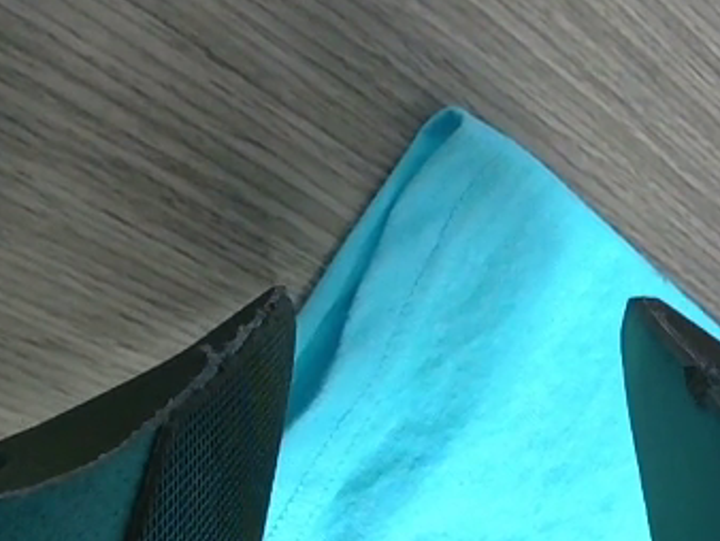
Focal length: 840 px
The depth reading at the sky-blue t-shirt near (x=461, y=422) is 0.19 m.
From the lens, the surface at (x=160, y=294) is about 0.16 m away.
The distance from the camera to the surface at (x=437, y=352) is 0.18 m.
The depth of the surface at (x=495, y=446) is 0.19 m.
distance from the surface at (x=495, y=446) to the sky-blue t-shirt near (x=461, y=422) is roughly 0.01 m
